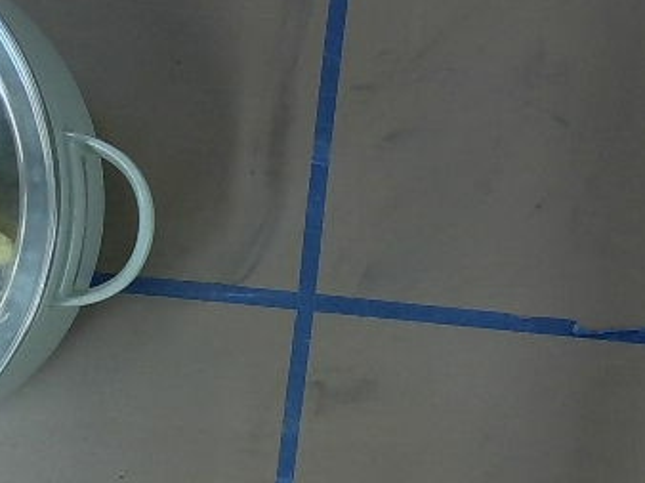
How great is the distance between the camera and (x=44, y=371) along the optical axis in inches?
18.59

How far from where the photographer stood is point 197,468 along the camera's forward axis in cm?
48.3

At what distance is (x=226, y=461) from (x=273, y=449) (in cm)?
2.8

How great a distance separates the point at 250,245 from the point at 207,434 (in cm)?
10.8

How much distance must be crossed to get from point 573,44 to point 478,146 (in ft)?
0.24

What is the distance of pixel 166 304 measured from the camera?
1.572 feet

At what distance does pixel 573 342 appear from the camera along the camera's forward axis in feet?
1.66

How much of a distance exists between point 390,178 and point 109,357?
18.3 centimetres

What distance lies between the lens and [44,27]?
46.9cm

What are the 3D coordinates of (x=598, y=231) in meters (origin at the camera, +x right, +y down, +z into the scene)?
(0.153, -0.005, 0.505)

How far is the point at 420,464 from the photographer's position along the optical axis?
497mm

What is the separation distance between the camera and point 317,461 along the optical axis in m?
0.49

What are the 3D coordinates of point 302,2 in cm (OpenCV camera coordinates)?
(-1.1, -12.7, 48.3)

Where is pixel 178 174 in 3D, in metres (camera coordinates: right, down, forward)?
(-0.078, -0.036, 0.478)

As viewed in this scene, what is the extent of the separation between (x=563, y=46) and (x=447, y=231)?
118 millimetres

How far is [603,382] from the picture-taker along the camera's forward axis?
508 millimetres

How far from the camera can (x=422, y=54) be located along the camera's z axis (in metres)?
0.49

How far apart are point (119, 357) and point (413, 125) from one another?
20.5 centimetres
